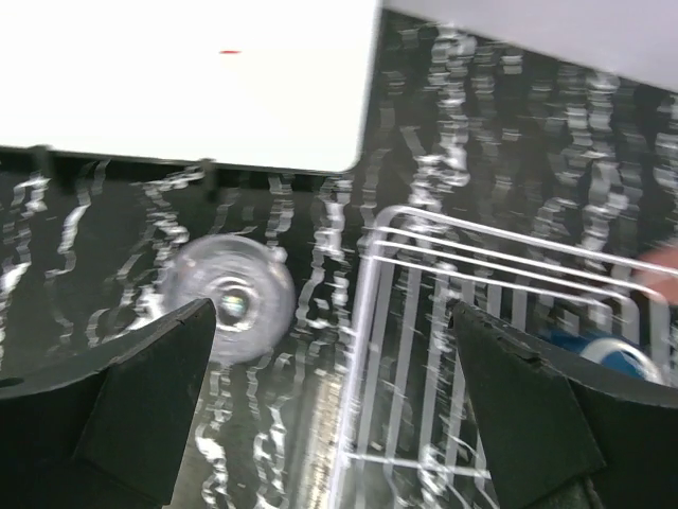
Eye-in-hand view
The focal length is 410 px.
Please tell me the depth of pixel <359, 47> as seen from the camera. 377 mm
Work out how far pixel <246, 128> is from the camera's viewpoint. 391 mm
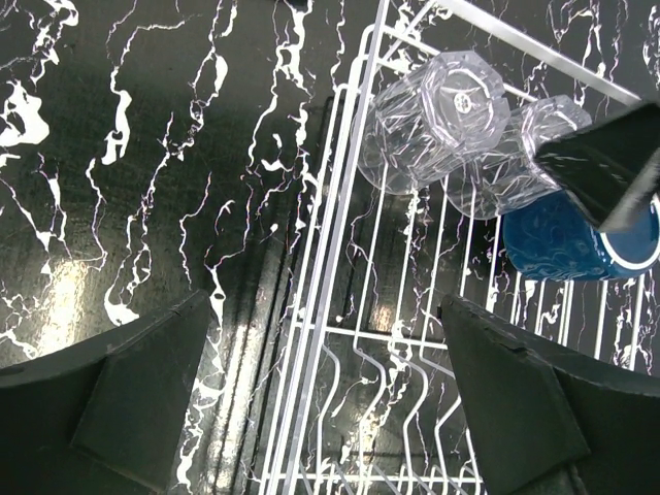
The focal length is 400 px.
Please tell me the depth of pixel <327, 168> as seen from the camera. 327 mm
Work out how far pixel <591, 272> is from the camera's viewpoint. 306 mm
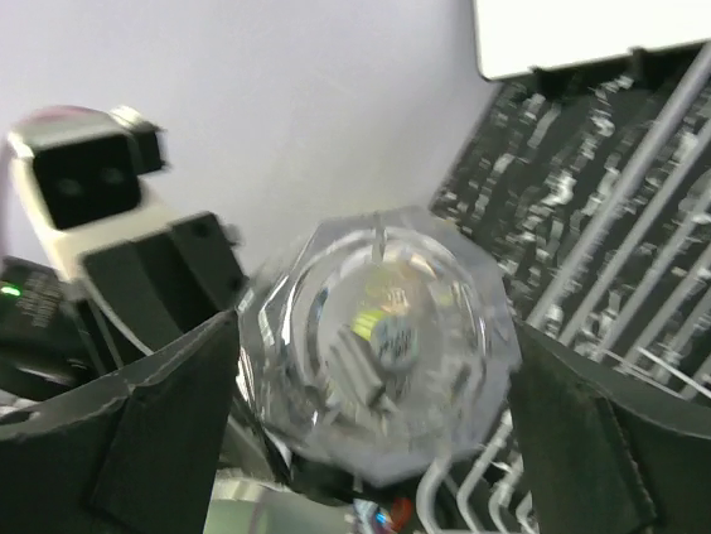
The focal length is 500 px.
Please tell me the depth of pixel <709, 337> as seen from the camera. 349 mm
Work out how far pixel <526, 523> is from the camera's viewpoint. 415 mm
